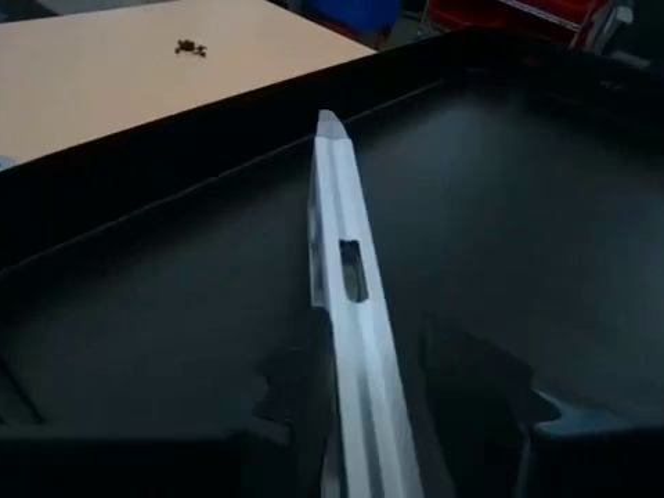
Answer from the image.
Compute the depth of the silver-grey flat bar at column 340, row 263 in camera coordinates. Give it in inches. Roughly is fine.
5 inches
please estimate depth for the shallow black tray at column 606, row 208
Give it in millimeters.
237 millimeters
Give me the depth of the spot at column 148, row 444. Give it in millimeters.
35 millimeters
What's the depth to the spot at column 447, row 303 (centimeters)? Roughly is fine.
17 centimeters
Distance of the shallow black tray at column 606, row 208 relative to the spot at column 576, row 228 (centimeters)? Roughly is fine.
3 centimeters
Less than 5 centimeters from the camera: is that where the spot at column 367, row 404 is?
No
